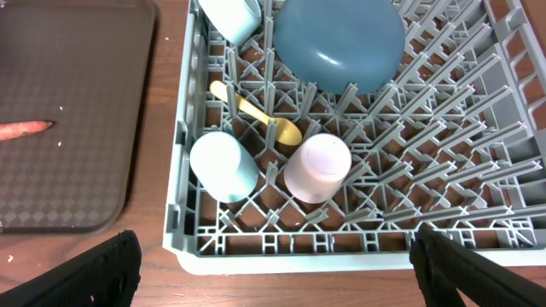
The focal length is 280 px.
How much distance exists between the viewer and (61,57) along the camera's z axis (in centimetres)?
44.9

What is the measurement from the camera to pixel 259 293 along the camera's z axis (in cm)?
35.0

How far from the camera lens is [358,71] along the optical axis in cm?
36.2

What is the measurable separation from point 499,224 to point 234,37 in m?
0.461

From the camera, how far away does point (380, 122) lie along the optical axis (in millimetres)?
423

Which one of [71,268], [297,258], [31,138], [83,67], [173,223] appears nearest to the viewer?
[71,268]

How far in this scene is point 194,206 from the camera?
365mm

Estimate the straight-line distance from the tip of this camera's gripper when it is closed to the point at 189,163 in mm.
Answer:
255

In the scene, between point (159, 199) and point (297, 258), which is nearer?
point (297, 258)

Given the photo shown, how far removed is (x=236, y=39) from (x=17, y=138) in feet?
1.147

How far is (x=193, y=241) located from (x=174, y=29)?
0.361 metres

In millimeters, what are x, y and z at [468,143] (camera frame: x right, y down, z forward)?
(306, -13, 423)

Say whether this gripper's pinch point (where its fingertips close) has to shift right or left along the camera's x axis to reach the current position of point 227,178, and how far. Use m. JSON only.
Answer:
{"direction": "left", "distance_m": 0.046}

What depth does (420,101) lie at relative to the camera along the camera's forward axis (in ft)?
1.387

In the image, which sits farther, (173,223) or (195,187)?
(195,187)

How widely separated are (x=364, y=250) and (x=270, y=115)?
8.94 inches

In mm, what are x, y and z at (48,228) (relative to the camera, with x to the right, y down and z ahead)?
(-294, 100, 362)

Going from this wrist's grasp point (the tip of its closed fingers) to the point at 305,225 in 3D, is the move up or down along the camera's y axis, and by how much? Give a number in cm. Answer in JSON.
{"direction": "down", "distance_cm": 6.3}

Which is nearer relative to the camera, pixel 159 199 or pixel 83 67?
pixel 159 199

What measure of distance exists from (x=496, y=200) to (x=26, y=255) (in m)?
0.648

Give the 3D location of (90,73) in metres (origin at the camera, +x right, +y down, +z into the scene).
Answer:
(-0.290, -0.126, 0.441)

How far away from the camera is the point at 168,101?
1.422ft

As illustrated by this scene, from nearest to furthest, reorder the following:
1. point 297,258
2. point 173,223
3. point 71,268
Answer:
1. point 71,268
2. point 173,223
3. point 297,258

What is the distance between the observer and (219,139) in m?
0.304

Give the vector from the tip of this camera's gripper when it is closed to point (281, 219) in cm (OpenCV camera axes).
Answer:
(1.6, 5.6, 28.0)

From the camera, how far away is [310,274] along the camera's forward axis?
36.2 cm

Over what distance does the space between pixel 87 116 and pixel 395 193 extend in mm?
470
